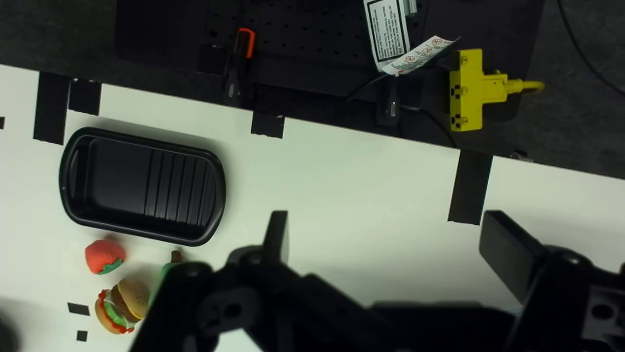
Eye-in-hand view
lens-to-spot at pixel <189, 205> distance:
22.6 inches
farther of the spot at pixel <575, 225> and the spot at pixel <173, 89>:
the spot at pixel <173, 89>
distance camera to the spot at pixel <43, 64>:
52.1 inches
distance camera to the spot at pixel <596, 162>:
50.7 inches
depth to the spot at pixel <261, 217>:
22.6 inches
